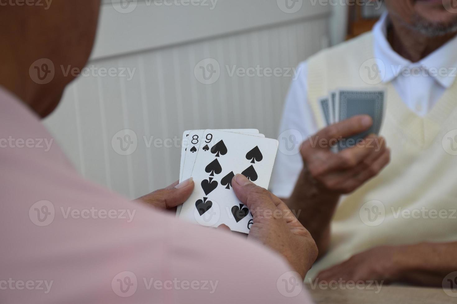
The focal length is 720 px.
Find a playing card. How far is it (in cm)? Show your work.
Location: (220, 175)
Opposite edges: (201, 224), (251, 135)
Size in the image = √((251 − 201)² + (224 − 135)²) = 102 px
Actual size ≈ 8.6 cm
Depth = focal length × actual size ÷ size in the image = 720 × 8.6 ÷ 102 = 60.7 cm
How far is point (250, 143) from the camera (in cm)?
64.4
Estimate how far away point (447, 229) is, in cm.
81.7
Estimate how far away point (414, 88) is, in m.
0.868
